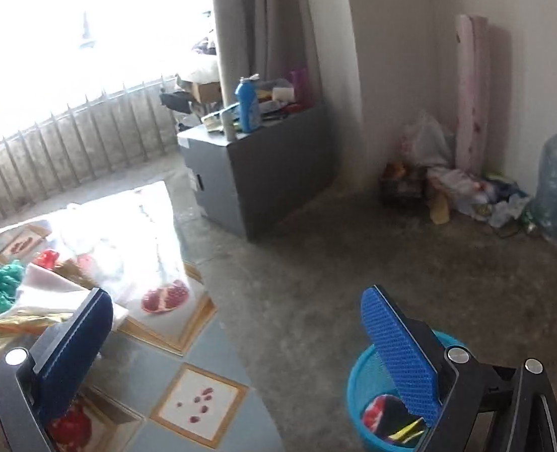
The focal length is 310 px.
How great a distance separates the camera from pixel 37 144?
5.498 ft

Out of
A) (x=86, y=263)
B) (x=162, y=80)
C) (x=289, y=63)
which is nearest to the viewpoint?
(x=86, y=263)

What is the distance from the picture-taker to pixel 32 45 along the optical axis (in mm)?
1357

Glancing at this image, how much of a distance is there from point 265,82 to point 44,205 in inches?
71.31

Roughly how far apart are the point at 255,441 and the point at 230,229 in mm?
1036

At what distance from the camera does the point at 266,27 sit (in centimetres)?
118.5

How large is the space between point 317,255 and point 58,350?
3.269ft

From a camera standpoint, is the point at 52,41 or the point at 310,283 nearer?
the point at 310,283

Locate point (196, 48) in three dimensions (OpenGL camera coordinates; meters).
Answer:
(-0.429, 0.976, -1.437)

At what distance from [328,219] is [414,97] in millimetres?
724

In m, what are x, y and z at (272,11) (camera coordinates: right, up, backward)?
(0.002, 0.965, -1.144)

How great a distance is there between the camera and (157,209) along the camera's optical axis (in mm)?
510

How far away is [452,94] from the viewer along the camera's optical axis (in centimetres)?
125.4

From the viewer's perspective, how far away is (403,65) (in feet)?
3.788

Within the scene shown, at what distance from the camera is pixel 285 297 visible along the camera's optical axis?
907 millimetres

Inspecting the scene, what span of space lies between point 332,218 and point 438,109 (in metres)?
0.816

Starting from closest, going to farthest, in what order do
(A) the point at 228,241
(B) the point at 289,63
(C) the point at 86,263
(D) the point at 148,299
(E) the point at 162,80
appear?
(D) the point at 148,299
(C) the point at 86,263
(A) the point at 228,241
(B) the point at 289,63
(E) the point at 162,80

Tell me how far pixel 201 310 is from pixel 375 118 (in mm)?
1173

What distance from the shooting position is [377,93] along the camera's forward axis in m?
1.164

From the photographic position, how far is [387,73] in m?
1.141

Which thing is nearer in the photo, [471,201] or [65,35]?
[471,201]

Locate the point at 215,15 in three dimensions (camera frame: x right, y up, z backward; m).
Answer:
(-0.249, 0.908, -1.078)

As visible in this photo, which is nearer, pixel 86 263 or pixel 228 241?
pixel 86 263
